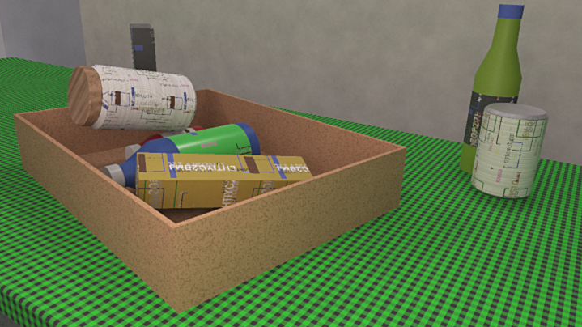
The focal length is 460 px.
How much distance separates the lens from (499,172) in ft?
1.89

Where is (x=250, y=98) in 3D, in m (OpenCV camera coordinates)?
(-0.120, -0.193, 1.376)

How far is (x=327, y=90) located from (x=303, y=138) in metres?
0.61

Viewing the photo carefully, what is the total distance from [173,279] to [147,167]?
158 millimetres

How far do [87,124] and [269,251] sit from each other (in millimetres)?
281

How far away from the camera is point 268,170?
20.40 inches

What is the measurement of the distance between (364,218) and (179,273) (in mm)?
231

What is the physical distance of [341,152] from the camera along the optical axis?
59.8 centimetres

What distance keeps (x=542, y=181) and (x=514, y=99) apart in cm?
12.5

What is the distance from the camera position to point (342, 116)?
122.4 cm

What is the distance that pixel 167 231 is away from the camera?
34.1cm

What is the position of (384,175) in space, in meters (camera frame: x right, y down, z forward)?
(0.103, 0.013, 0.512)

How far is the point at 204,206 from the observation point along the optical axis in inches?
19.55

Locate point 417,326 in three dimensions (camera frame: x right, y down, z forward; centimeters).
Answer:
(9.7, 12.5, 35.6)

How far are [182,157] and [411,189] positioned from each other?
29.7cm

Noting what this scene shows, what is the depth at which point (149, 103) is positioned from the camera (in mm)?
566

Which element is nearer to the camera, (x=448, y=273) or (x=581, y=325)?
(x=581, y=325)

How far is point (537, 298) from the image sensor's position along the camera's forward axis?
1.296ft

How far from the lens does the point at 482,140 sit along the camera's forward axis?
0.59 meters
